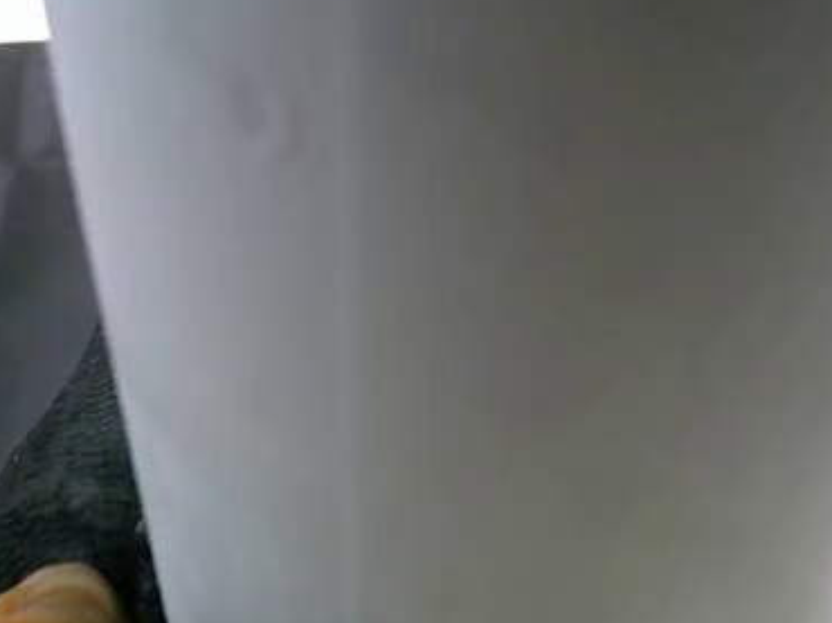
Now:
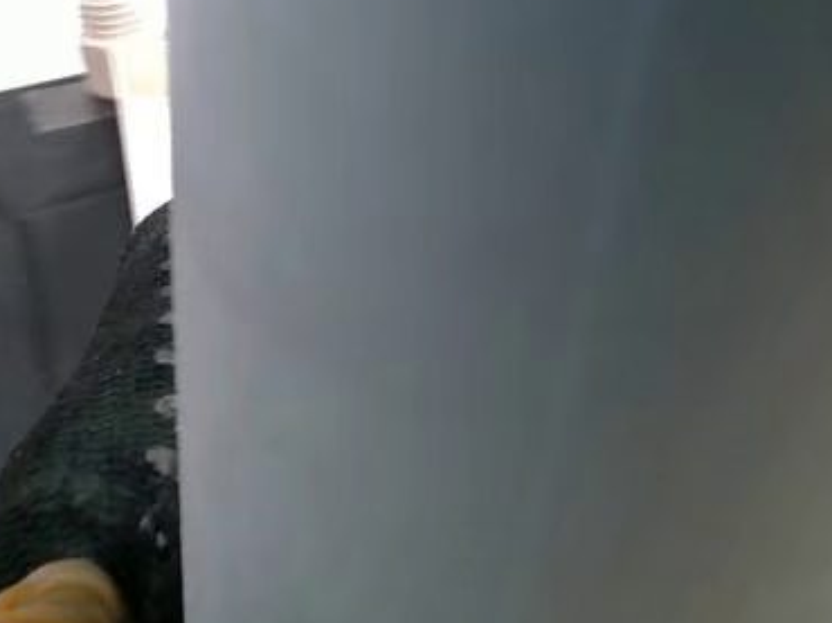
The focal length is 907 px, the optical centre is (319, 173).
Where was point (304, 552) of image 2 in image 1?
out of view
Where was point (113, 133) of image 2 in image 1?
hidden
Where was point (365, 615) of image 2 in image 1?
out of view
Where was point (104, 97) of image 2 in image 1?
hidden
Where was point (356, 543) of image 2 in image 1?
out of view
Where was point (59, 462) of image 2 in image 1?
on the gripper
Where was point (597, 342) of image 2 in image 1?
out of view
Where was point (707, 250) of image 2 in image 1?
out of view
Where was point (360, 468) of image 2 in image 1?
out of view
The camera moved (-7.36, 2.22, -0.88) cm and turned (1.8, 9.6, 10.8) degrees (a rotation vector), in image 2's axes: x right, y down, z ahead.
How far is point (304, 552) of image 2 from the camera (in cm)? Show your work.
Match in image 1: out of view, so can't triangulate
Depth by eye ≈ 6.0 cm
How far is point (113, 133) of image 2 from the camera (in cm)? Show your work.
Match in image 1: hidden, so can't triangulate
Depth by eye ≈ 48.4 cm
